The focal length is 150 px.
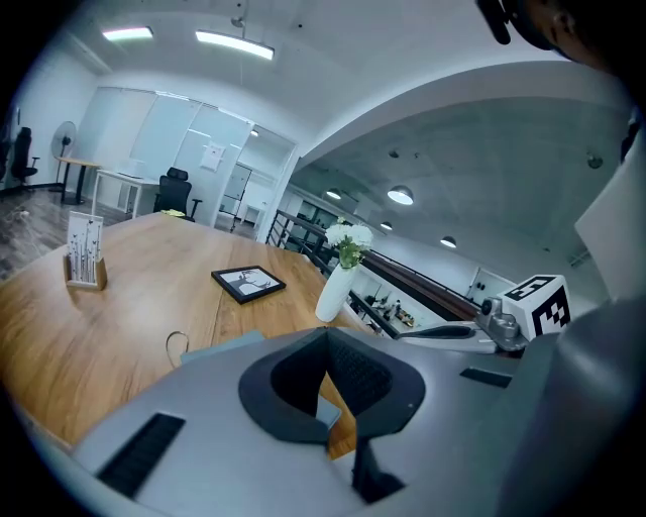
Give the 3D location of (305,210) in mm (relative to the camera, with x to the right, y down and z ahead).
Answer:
(-671, -1681, 5447)

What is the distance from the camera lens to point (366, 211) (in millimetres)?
5610

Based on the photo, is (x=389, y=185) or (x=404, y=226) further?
(x=404, y=226)

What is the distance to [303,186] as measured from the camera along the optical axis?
201.32 inches

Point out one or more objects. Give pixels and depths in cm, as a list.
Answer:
- notebook (217, 346): 22.2 cm

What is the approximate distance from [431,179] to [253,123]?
4110 millimetres

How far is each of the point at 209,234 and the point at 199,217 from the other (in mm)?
2593

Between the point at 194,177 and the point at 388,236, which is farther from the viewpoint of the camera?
the point at 388,236

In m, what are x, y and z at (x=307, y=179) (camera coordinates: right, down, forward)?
(-0.573, -2.718, 5.028)

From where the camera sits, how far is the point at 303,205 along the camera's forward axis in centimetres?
537.9

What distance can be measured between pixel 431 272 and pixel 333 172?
4947mm

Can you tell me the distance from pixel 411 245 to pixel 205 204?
21.088ft

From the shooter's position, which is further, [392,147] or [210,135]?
[392,147]

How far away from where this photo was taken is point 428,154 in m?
2.391

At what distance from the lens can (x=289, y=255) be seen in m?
0.944

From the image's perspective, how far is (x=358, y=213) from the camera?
18.417 ft

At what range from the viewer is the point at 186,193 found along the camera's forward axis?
1811 millimetres

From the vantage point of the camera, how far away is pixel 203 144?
202.3 cm
